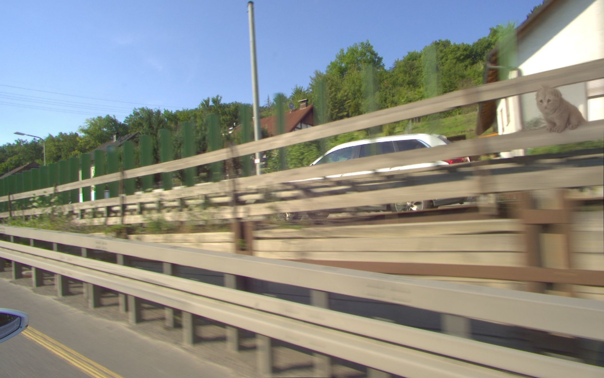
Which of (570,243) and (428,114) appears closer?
(570,243)

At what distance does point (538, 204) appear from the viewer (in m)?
2.38

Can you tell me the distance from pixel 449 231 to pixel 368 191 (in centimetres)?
110

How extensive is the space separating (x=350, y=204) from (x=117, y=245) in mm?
3037

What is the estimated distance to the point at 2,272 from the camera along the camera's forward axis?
6158 mm

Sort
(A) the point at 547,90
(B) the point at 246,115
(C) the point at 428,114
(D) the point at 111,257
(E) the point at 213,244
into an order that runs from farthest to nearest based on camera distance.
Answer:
1. (D) the point at 111,257
2. (B) the point at 246,115
3. (E) the point at 213,244
4. (C) the point at 428,114
5. (A) the point at 547,90

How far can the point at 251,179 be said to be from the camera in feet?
13.5

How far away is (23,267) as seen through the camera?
6.14 m

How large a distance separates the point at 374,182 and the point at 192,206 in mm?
2657

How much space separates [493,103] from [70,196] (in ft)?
31.7

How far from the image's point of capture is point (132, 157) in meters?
6.51

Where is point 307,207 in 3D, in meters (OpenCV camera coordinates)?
(0.06, 0.15, 3.66)

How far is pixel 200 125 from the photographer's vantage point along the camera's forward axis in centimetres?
1666

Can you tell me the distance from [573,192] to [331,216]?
2.08 m

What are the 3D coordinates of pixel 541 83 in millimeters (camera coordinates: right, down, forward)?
(1981, -882, 2562)

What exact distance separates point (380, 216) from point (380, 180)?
49 centimetres

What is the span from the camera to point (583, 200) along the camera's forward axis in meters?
2.49

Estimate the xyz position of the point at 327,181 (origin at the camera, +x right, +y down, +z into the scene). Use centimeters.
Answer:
(31, -16, 385)

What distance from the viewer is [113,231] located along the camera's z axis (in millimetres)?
5476

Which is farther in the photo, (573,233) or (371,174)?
(371,174)

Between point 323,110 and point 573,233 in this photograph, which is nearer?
point 573,233

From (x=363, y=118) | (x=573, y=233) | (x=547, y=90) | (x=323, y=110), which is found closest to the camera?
(x=573, y=233)

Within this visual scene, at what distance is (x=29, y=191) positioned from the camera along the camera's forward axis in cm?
828
